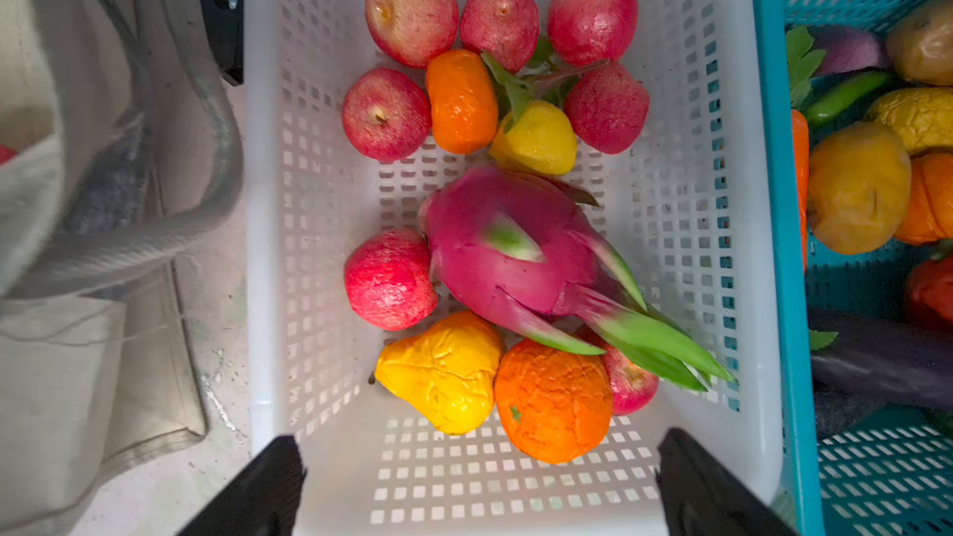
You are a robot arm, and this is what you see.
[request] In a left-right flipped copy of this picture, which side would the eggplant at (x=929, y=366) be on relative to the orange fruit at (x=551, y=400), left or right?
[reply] left
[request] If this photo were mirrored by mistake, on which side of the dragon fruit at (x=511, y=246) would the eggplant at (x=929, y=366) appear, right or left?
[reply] left
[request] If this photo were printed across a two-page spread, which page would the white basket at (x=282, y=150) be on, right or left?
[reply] left
